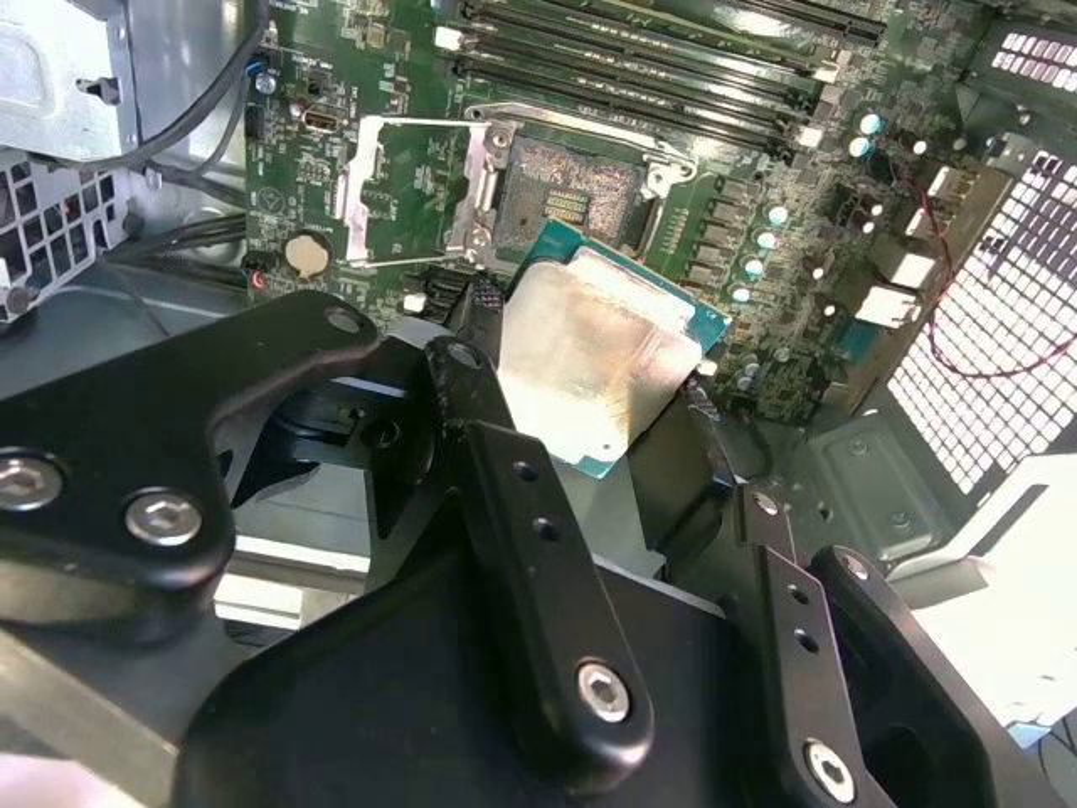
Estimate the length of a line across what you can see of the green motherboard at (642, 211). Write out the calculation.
True size: about 29.2 cm
Endpoints: (249, 211), (896, 211)
Size in pixels = 896 - 249 = 647 px
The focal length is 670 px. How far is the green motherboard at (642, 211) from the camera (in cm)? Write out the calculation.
Depth = focal length * true size / size in pixels = 670 * 29.2 / 647 = 30.2 cm
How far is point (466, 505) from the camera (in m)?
0.082
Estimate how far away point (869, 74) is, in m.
0.267
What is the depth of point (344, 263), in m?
0.321
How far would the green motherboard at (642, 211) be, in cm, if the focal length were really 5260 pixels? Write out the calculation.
Depth = focal length * true size / size in pixels = 5260 * 29.2 / 647 = 237.4 cm
